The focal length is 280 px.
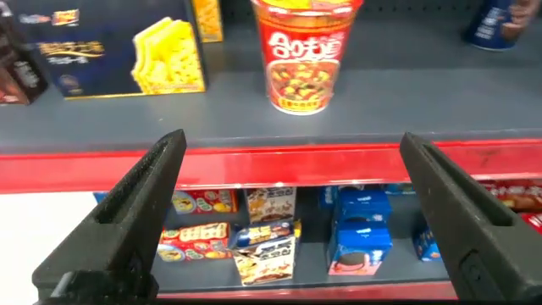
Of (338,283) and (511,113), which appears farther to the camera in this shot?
(338,283)

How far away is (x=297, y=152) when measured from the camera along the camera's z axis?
26.3 cm

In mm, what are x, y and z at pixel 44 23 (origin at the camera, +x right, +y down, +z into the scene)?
(-208, -122, 254)

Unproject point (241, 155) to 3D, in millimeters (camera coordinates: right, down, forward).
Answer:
(-29, -3, 261)

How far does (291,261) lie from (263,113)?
1.111 ft

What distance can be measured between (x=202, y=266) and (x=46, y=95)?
42.0 centimetres

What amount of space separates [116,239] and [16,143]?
0.905ft

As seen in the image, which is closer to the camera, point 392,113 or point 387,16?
point 392,113

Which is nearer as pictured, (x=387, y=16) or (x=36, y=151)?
(x=36, y=151)

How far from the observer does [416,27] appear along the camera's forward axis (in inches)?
17.98

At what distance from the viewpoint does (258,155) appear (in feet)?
0.858

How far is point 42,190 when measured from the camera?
0.900 ft

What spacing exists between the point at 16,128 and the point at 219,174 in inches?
8.13

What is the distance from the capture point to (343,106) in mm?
301

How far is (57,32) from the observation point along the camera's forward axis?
261 mm

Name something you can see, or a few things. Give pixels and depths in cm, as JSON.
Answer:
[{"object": "red noodle cup", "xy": [301, 55], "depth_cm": 23.4}]

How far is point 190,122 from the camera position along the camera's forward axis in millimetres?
282

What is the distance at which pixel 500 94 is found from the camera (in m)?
0.324
